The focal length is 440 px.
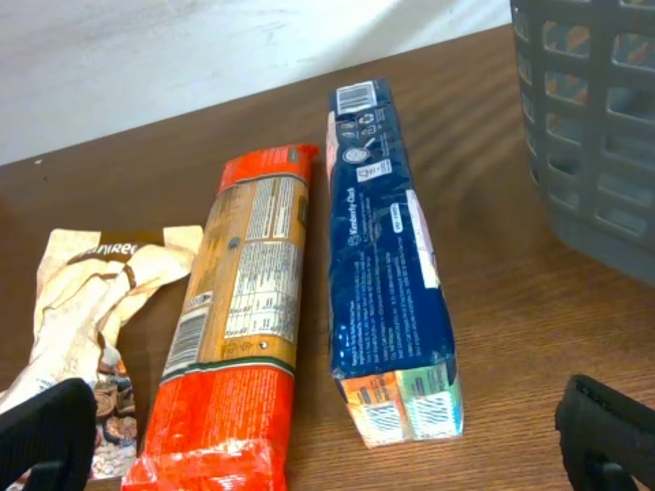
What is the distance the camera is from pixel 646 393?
20.8cm

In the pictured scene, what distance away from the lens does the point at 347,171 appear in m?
0.283

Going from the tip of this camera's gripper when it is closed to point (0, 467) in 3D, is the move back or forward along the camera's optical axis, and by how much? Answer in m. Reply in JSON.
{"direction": "back", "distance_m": 0.029}

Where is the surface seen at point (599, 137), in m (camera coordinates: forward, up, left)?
(0.201, 0.051, -0.127)

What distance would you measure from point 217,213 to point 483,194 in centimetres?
21.6

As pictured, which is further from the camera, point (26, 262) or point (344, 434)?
point (26, 262)

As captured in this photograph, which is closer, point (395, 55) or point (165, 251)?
point (165, 251)

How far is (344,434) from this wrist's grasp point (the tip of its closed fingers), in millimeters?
157

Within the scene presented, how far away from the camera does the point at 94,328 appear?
1.042 feet

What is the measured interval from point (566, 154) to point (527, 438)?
0.144 metres

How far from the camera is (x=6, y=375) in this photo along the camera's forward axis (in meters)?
0.344

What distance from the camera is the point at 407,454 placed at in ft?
0.724

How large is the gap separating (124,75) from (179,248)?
1.152 feet

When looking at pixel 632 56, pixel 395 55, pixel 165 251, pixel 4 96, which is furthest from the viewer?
pixel 4 96

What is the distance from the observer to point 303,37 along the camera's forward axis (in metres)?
0.564

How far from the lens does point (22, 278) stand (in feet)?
1.434

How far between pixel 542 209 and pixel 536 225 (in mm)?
18

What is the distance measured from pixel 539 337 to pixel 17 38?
678mm

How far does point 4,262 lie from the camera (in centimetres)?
46.8

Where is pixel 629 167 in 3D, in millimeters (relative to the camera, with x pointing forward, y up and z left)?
(197, 36, -139)

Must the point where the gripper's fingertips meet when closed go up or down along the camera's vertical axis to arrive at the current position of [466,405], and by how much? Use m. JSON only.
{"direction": "down", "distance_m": 0.051}

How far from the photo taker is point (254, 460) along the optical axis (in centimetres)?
21.8

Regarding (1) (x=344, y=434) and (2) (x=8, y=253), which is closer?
(1) (x=344, y=434)

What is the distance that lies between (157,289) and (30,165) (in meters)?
0.431

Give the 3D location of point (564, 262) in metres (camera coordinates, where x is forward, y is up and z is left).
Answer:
(0.275, -0.011, -0.151)

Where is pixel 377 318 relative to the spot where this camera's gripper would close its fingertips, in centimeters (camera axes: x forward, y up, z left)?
(10.0, 0.2, -1.9)

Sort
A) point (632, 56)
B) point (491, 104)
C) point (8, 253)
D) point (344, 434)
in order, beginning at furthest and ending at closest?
point (8, 253) > point (491, 104) > point (344, 434) > point (632, 56)
